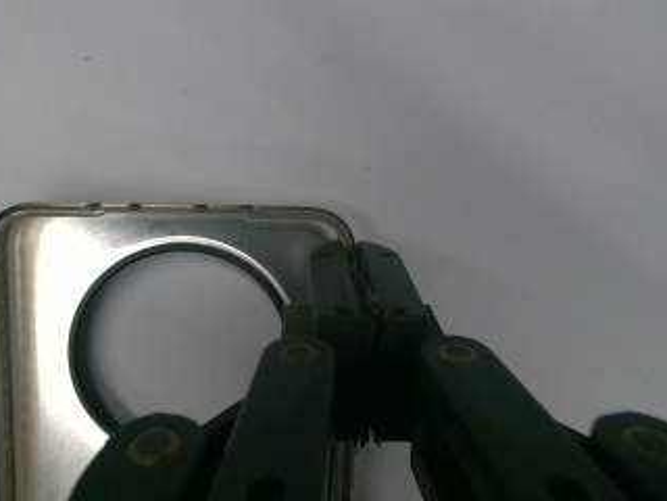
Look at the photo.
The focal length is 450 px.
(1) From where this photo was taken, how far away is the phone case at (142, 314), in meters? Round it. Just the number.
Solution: 0.11
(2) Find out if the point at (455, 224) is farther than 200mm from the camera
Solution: nope
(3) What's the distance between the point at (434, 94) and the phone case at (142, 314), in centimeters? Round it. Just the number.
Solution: 9
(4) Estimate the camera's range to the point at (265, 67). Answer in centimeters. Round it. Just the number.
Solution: 11
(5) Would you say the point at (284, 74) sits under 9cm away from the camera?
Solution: nope
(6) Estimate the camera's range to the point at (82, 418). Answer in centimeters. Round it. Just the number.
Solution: 11
